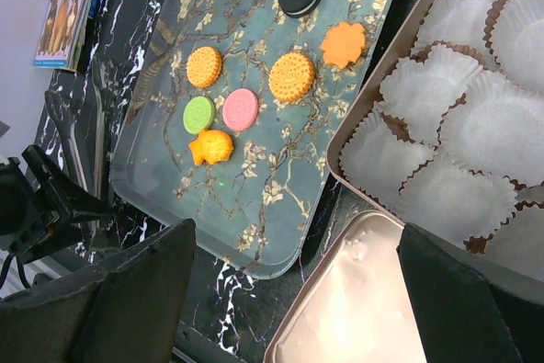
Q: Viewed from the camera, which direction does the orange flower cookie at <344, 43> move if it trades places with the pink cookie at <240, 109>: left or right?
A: Left.
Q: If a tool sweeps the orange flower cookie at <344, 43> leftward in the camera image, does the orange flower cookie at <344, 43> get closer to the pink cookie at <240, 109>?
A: Yes.
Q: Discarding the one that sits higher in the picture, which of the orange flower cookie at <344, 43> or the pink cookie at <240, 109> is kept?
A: The pink cookie.
